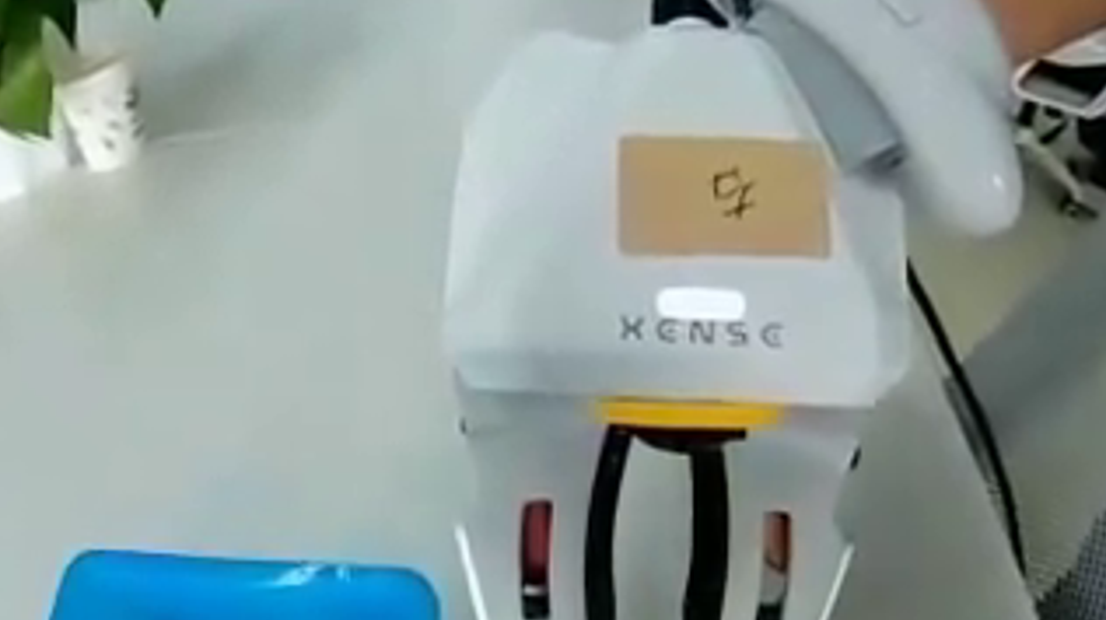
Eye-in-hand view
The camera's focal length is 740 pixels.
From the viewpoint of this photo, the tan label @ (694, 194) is 8.6 centimeters away.
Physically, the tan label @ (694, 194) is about 2.5 centimeters in length.
